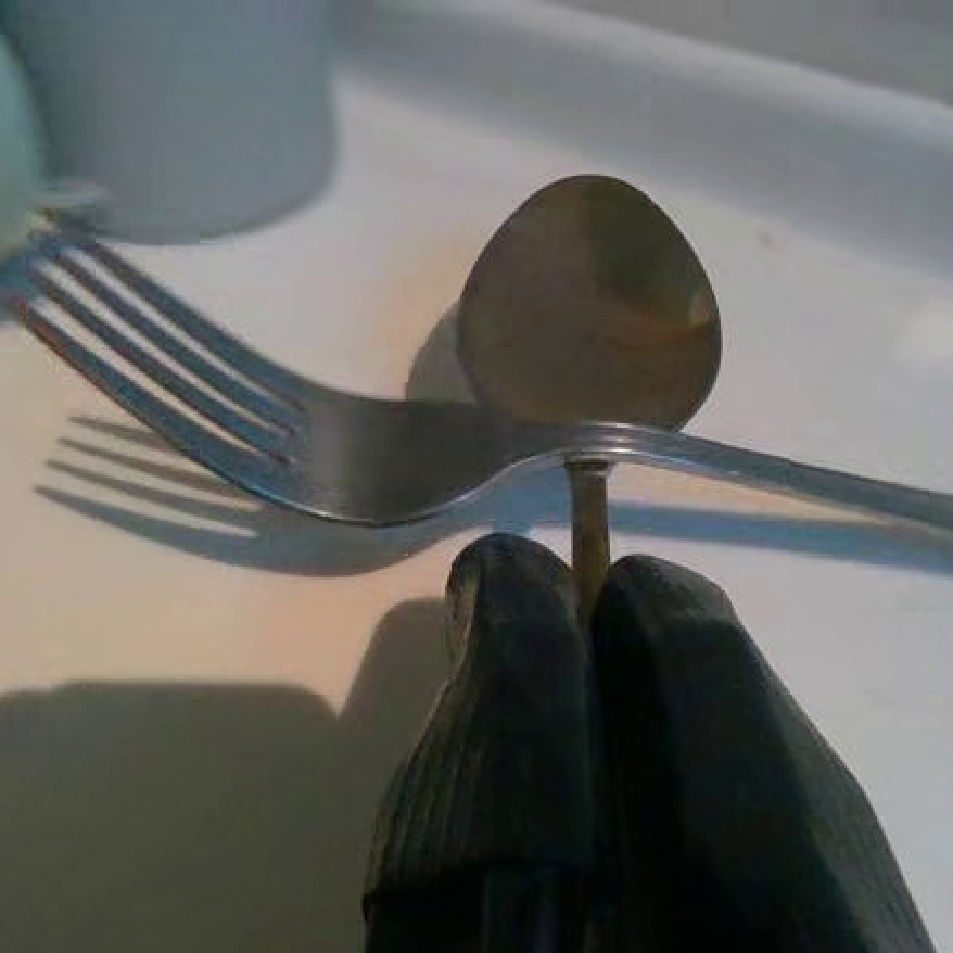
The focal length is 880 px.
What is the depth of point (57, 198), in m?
0.18
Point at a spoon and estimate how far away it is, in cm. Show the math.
Location: (591, 305)
Edge pixels: (460, 293), (718, 307)
Span in pixels = √((718 - 460)² + (307 - 293)²) = 258 px
Real span ≈ 4.2 cm
Distance = focal length × real span / span in pixels = 880 × 4.2 / 258 = 14.3 cm
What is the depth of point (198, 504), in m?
0.14
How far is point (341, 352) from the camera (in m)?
0.17
